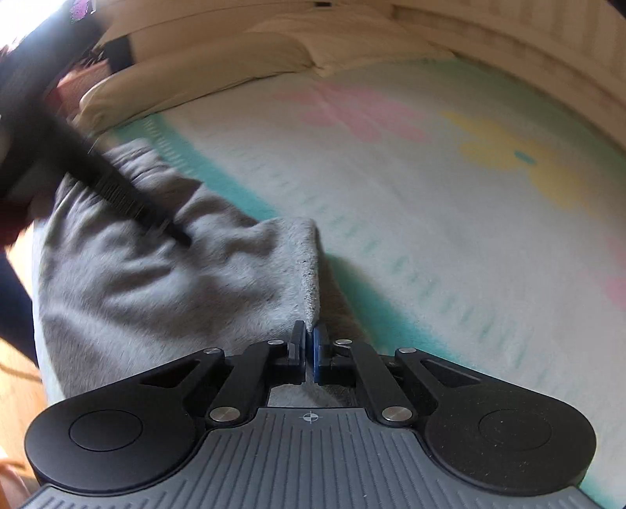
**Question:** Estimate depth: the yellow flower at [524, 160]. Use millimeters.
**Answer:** 334 mm

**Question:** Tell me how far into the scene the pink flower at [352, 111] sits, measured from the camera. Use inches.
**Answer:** 14.7 in

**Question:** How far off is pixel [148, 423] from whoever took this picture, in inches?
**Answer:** 2.0 in

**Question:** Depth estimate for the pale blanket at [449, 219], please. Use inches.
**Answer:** 9.6 in

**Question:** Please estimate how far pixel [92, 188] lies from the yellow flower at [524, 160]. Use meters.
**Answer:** 0.508 m

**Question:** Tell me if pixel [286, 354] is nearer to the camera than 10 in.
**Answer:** yes

